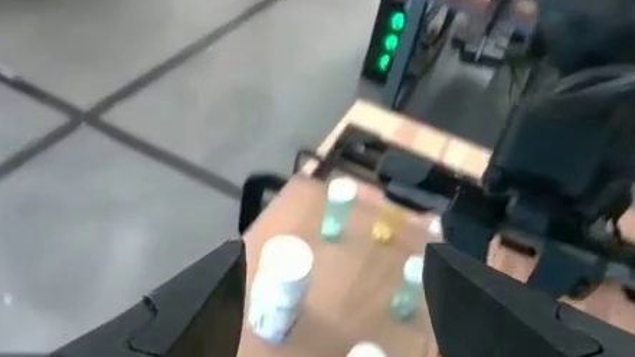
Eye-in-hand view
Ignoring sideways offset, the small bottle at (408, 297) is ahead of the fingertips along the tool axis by 247 mm.
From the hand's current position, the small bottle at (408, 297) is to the right.
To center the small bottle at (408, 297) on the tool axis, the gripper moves 81 mm to the right and 173 mm down.
